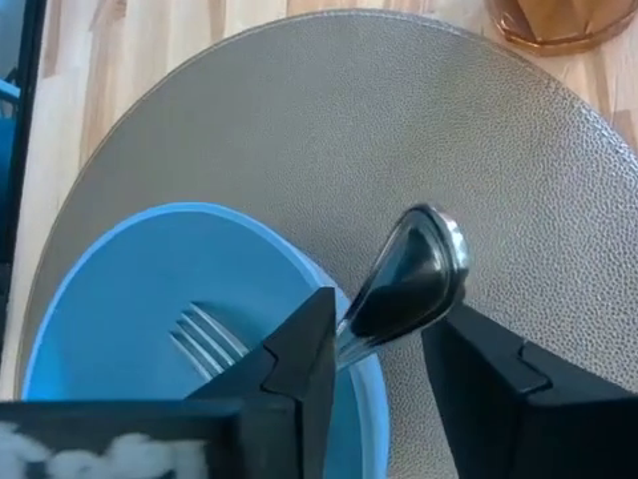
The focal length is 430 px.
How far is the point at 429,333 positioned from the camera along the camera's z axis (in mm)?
96

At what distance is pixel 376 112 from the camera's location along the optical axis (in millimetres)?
205

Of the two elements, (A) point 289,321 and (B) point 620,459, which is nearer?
(B) point 620,459

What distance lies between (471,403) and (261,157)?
18.4 cm

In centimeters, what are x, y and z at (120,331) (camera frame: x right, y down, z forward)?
(-8.7, 4.0, 19.5)

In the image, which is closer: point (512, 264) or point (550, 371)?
point (550, 371)

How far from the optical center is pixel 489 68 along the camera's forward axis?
0.182m

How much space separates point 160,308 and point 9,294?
19.3 cm

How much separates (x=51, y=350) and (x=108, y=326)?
0.022m

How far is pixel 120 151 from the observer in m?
0.289

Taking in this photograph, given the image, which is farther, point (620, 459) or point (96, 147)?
point (96, 147)

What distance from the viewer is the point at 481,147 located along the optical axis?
7.05 inches

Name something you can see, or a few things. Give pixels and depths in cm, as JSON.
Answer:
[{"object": "grey mat", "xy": [561, 266], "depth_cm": 15.8}, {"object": "blue bowl", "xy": [122, 278], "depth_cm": 18.3}]

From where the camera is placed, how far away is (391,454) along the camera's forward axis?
0.581 ft

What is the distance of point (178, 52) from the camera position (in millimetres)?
279

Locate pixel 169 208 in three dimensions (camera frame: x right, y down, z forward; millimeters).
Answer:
(-53, -11, 157)

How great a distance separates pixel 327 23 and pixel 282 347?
203 mm

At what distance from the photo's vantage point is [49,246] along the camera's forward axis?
0.308 meters
